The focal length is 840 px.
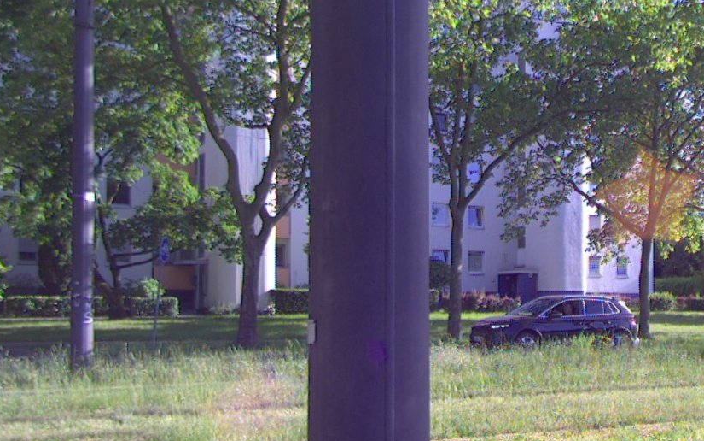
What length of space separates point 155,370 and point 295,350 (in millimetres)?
12008

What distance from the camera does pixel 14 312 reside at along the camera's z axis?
33.7m

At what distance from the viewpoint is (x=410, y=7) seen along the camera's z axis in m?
2.20

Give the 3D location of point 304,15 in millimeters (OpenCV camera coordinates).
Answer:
(-108, -484, 2177)

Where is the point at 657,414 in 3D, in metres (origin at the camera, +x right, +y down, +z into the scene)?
(3.38, 2.06, 8.81)

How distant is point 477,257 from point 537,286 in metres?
4.30

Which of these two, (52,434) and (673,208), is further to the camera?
(673,208)

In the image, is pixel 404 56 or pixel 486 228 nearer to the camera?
pixel 404 56

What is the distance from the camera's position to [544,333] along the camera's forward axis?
19.8m

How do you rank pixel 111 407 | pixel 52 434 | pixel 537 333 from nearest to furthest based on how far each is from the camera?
1. pixel 52 434
2. pixel 111 407
3. pixel 537 333

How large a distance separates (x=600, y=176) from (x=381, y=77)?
115 feet

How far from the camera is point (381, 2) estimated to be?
2.21 m

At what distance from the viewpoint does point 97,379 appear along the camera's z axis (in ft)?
35.8

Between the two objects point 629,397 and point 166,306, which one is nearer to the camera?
point 629,397

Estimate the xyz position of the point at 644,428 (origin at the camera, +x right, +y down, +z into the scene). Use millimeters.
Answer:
(2861, 1951, 7788)

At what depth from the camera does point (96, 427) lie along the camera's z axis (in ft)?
28.7

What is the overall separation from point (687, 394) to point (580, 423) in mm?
2263

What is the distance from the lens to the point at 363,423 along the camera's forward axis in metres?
8.52

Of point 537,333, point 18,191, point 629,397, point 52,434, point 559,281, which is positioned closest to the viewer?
point 52,434

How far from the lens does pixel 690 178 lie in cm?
3444

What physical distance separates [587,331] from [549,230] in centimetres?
3402

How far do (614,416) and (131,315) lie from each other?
25.7 m

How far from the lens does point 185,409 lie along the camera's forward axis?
9878 mm
